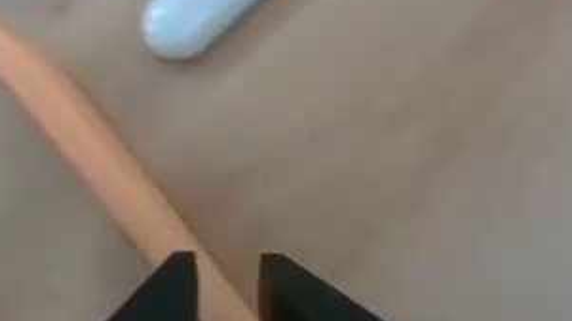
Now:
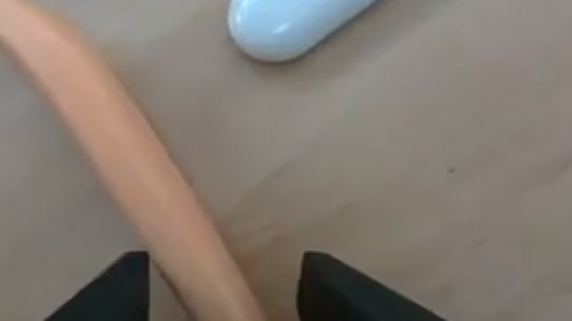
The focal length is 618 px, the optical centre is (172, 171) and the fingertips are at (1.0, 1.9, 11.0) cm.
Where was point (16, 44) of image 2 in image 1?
out of view
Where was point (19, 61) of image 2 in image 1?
out of view
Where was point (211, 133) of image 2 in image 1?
[140, 119]
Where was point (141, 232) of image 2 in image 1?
[111, 211]
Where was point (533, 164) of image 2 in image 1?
[377, 122]
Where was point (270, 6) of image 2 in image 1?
[175, 16]
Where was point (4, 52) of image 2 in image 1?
out of view
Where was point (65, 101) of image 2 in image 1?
[33, 102]
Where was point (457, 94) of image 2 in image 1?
[318, 73]
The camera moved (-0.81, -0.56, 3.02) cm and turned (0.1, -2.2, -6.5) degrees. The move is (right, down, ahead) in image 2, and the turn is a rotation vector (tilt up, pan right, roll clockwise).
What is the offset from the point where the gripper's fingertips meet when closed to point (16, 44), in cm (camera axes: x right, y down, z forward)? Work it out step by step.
In image 1: out of view, so can't triangulate
Estimated depth ≈ 11.7 cm
Right of the camera = (x − centre x) × depth ÷ focal length = (16 − 172) × 11.7 ÷ 618 = -3.0 cm
Down from the camera = (y − centre y) × depth ÷ focal length = (44 − 171) × 11.7 ÷ 618 = -2.4 cm
Offset = (right, down, depth) − fingertips = (-3.0, -2.4, 11.7) − (1.0, 1.9, 11.0) = (-4.0, -4.3, 0.7) cm
Is that point where the fingertips would close? no
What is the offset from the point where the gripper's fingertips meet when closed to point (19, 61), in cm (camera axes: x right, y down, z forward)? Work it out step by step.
In image 1: out of view, so can't triangulate
Estimated depth ≈ 11.8 cm
Right of the camera = (x − centre x) × depth ÷ focal length = (19 − 172) × 11.8 ÷ 618 = -2.9 cm
Down from the camera = (y − centre y) × depth ÷ focal length = (61 − 171) × 11.8 ÷ 618 = -2.1 cm
Offset = (right, down, depth) − fingertips = (-2.9, -2.1, 11.8) − (1.0, 1.9, 11.0) = (-3.9, -4.0, 0.8) cm
Is that point where the fingertips would close? no
